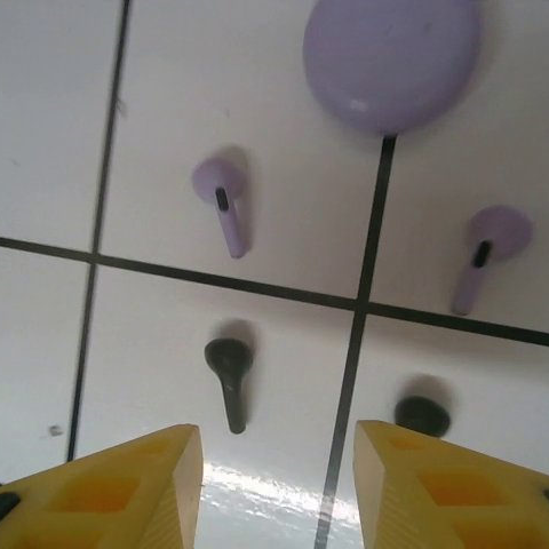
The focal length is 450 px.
Query: To push the lilac round disc at (392, 52) closer to the wireless bluetooth earbuds at (230, 379), which way in the camera image should the gripper shove it, left or right?
Result: Left
Query: If the photo were rotated 90 degrees clockwise, which would be further left: the wireless bluetooth earbuds at (230, 379) or the lilac round disc at (392, 52)?
Result: The wireless bluetooth earbuds
Query: With x counting up from the image's left edge, would assigning the wireless bluetooth earbuds at (230, 379)'s x to the lilac round disc at (392, 52) by mistake give an x that is too large or too small?
Result: Too small
